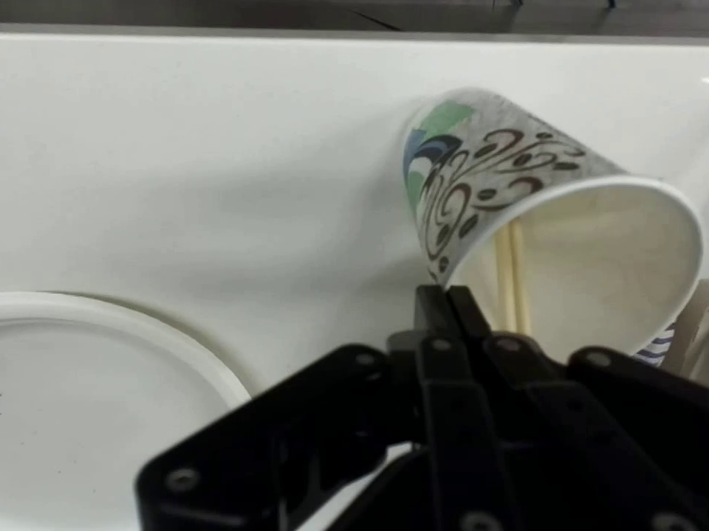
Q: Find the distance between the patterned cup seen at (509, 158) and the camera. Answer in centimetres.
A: 17.1 centimetres
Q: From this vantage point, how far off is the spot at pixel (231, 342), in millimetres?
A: 305 millimetres
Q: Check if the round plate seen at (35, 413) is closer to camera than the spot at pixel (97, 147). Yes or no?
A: no
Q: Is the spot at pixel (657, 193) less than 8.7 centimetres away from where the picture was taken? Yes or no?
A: no
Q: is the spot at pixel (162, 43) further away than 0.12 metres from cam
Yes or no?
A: yes
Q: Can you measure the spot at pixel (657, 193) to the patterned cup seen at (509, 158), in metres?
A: 0.046 metres
